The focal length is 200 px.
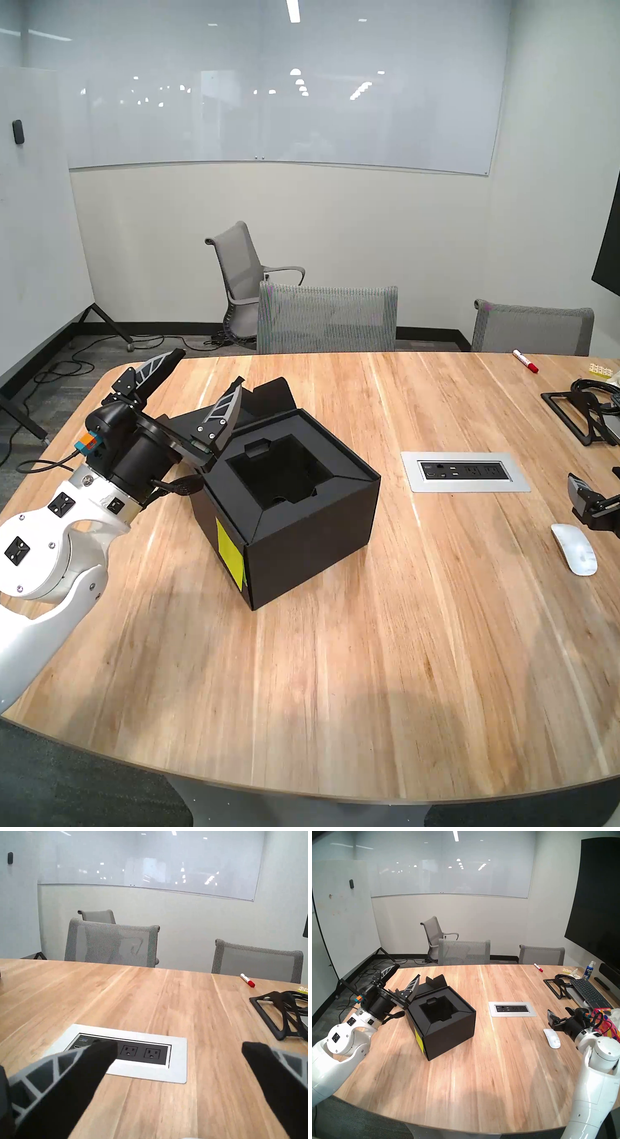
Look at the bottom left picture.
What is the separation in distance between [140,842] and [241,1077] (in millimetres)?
2646

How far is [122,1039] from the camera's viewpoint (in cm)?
39.4

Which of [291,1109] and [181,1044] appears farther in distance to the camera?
[181,1044]

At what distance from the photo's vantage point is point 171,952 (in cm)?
256.5

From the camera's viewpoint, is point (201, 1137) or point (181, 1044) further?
point (181, 1044)

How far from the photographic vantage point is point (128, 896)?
242.6 centimetres

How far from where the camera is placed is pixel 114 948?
3.172ft

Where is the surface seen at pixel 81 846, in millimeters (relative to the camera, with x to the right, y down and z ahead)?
(-926, -1704, 2311)

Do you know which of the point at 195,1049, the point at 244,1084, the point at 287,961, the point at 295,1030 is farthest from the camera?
the point at 287,961

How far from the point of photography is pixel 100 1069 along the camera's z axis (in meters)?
0.10

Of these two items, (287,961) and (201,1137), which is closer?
(201,1137)

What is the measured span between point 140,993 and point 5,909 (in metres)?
2.23

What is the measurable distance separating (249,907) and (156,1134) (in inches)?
100.62

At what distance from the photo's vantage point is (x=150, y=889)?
2351mm

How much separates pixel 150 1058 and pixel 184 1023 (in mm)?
145

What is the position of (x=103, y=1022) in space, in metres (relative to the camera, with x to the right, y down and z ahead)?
(-0.114, 0.082, 0.445)

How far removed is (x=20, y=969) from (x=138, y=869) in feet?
6.76

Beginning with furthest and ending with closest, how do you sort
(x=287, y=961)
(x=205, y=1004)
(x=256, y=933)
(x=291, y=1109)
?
(x=256, y=933) → (x=287, y=961) → (x=205, y=1004) → (x=291, y=1109)

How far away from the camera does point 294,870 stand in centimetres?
129.8

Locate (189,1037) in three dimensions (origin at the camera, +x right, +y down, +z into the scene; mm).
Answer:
(73, 110, 408)

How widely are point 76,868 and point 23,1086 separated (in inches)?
115.67

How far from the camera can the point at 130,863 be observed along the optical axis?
2290 mm

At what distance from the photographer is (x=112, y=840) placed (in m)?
2.23
